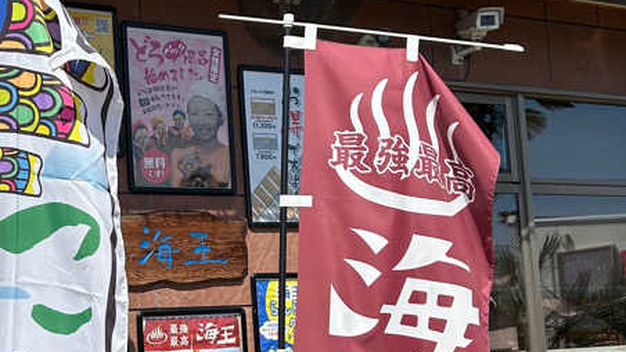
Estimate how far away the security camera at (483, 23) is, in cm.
687.9
